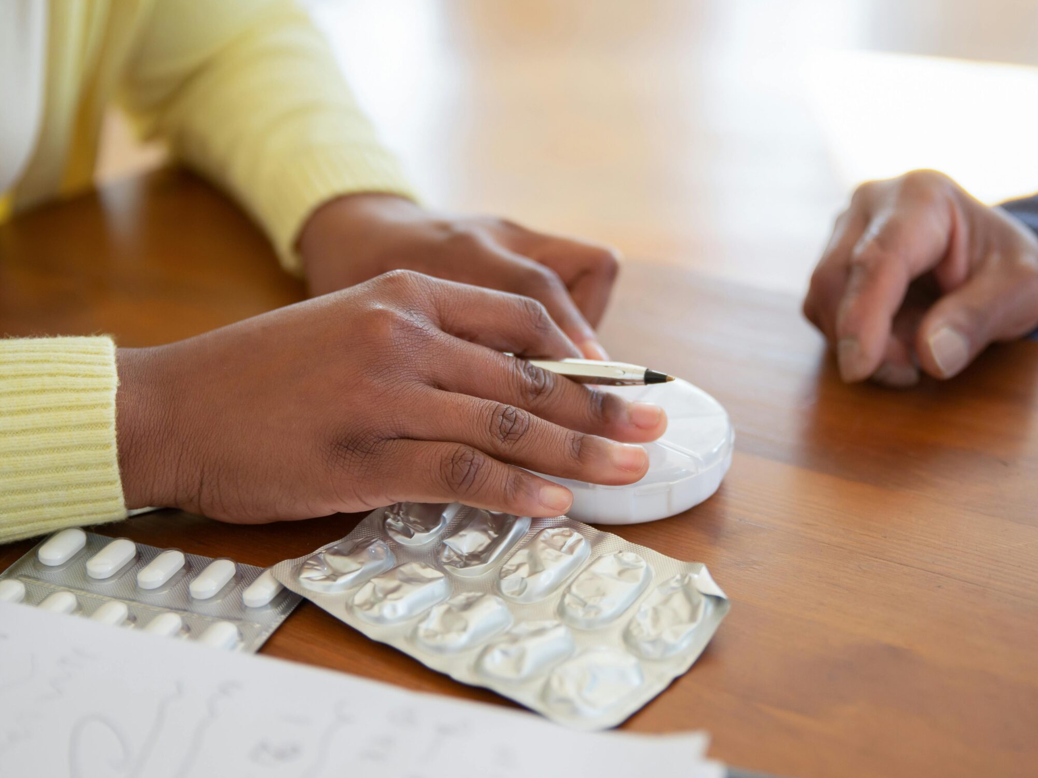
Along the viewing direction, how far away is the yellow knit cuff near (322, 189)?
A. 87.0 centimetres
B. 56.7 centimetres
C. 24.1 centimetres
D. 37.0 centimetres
B. 56.7 centimetres
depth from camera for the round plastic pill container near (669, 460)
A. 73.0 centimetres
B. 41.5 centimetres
B. 41.5 centimetres
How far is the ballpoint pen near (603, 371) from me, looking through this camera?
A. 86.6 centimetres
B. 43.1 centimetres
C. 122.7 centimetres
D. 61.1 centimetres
B. 43.1 centimetres
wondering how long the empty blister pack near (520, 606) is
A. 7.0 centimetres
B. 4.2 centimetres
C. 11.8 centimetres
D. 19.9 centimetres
C. 11.8 centimetres
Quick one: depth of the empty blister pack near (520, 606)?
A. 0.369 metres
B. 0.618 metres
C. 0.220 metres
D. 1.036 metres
A. 0.369 metres
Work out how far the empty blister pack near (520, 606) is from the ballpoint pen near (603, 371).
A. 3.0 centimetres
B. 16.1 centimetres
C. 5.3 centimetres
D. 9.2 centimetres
D. 9.2 centimetres
